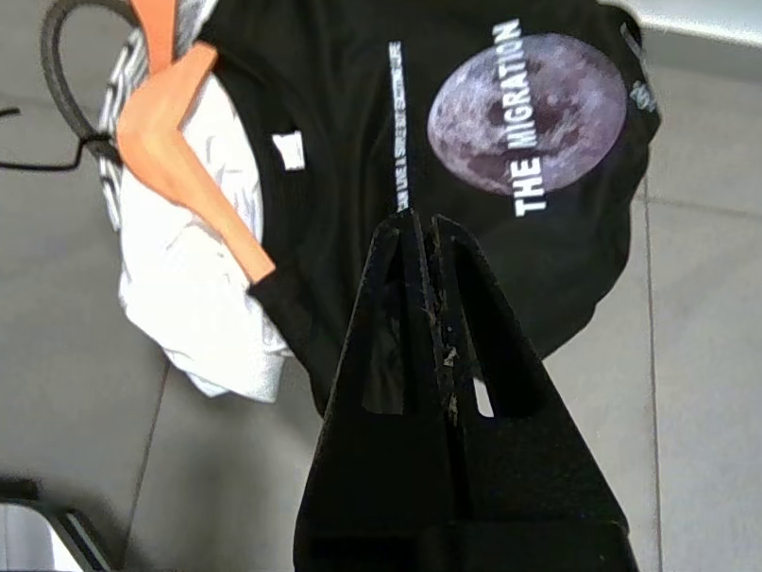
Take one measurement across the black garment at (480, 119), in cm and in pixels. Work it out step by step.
Actual span: about 27.5 cm
Opposite edges: (257, 164), (647, 86)
Span in the image = sqrt((647 - 257)^2 + (164 - 86)^2) = 398 px
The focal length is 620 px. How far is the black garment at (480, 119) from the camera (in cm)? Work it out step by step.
Depth = focal length * actual span / span in the image = 620 * 27.5 / 398 = 42.8 cm
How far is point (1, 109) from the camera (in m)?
0.828
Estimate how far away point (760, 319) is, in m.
0.831
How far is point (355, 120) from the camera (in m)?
0.456
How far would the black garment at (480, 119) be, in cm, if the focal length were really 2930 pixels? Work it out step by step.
Depth = focal length * actual span / span in the image = 2930 * 27.5 / 398 = 202.4 cm
